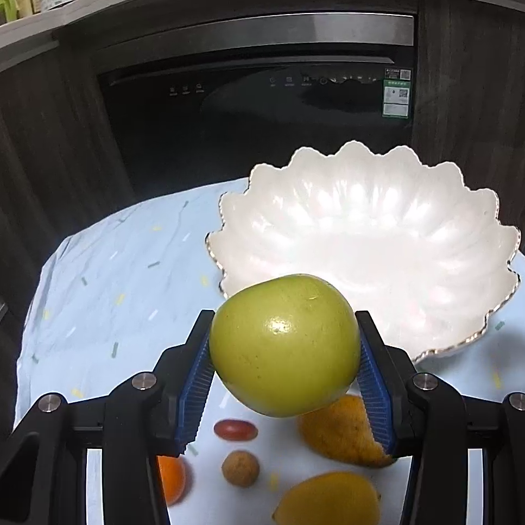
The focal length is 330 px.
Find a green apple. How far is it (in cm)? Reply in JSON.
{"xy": [283, 338], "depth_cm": 8.4}
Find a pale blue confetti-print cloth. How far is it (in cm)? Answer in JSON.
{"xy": [123, 291], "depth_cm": 32.7}
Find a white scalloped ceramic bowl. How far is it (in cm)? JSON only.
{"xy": [416, 247], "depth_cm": 33.6}
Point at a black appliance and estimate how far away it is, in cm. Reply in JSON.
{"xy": [201, 103], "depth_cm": 55.6}
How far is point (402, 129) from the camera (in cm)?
52.1
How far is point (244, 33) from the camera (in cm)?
45.9
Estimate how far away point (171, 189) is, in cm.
70.3
